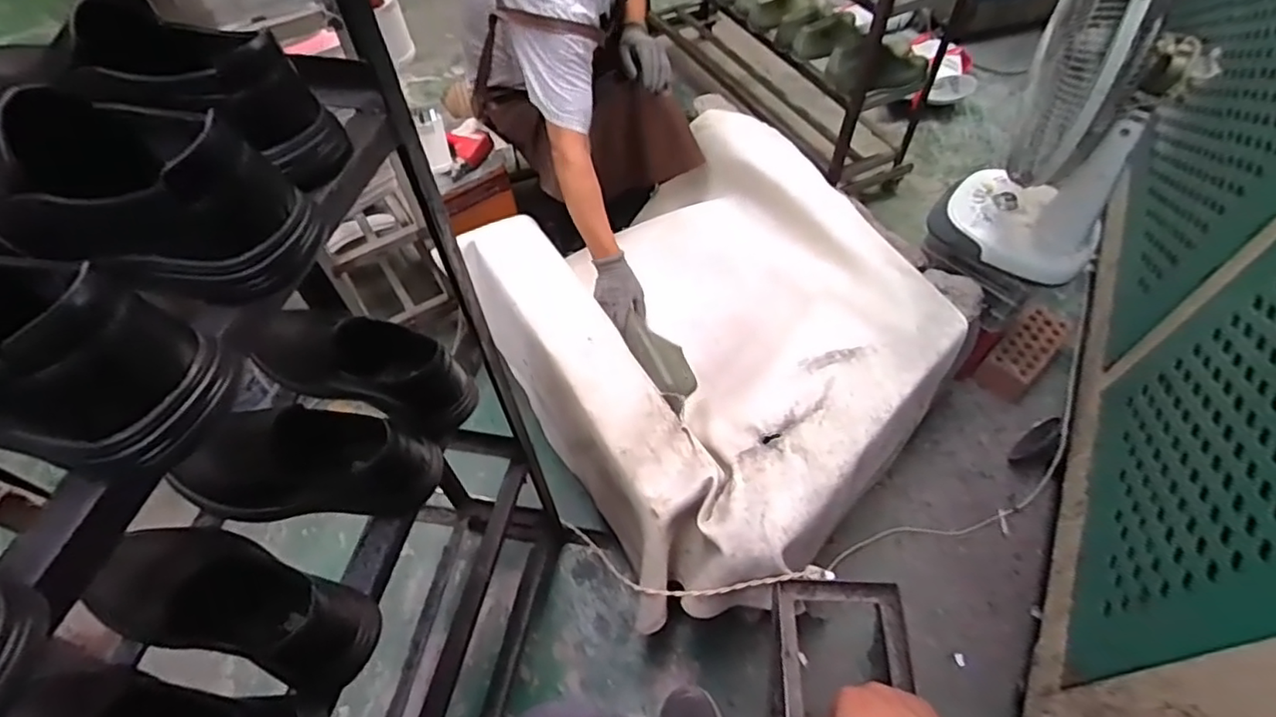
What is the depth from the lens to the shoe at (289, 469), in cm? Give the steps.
Opposite edges: (168, 473), (443, 458)
Actual span across the view ≈ 26.2 cm
Span in the image = sqrt((443 - 168)^2 + (473 - 458)^2) = 275 px
Focal length ≈ 620 px
Depth = focal length * actual span / span in the image = 620 * 26.2 / 275 = 59.1 cm
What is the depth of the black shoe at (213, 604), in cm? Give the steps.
Opposite edges: (105, 562), (376, 647)
Actual span across the view ≈ 23.5 cm
Span in the image = sqrt((376 - 105)^2 + (647 - 562)^2) = 284 px
Depth = focal length * actual span / span in the image = 620 * 23.5 / 284 = 51.3 cm
